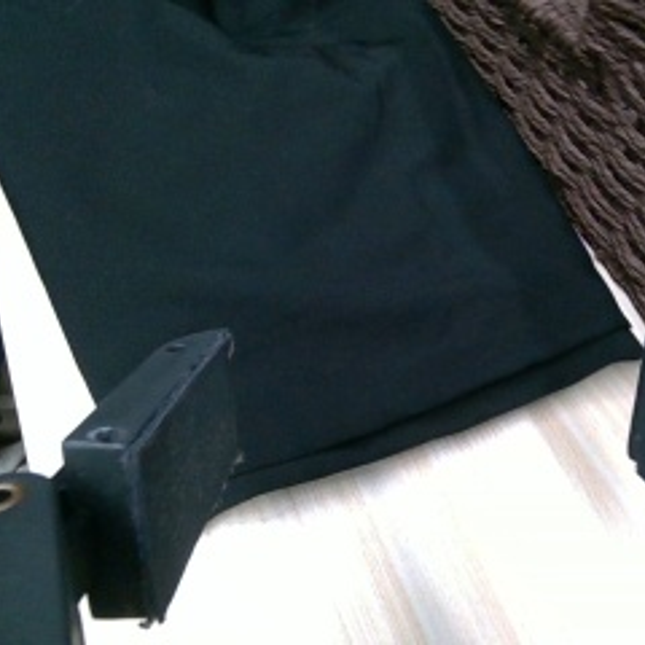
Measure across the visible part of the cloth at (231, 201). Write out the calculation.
Real span ≈ 20.1 cm
Opposite edges: (46, 281), (488, 92)
Span in the image = sqrt((488 - 46)^2 + (281 - 92)^2) = 481 px
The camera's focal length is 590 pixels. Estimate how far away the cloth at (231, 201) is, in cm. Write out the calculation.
Depth = focal length * real span / span in the image = 590 * 20.1 / 481 = 24.7 cm
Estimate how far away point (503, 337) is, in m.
0.21
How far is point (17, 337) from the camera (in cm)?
23.1
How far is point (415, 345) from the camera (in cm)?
21.1
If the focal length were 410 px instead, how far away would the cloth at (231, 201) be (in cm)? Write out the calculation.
Depth = focal length * real span / span in the image = 410 * 20.1 / 481 = 17.1 cm
